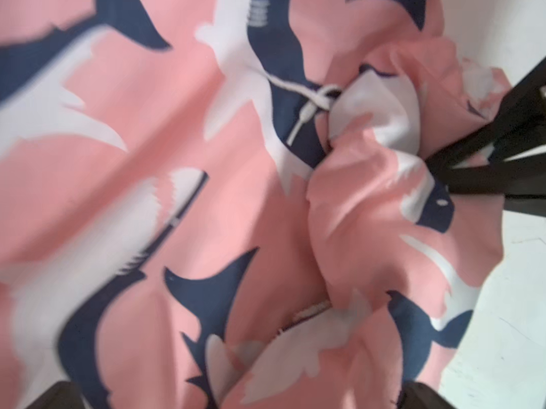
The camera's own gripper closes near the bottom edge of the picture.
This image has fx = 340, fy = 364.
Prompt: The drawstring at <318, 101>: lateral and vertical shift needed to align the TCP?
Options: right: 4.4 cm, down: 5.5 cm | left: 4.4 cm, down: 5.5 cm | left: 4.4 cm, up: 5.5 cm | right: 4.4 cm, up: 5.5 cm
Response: right: 4.4 cm, up: 5.5 cm

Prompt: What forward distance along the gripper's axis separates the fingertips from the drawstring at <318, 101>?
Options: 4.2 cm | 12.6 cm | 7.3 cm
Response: 12.6 cm

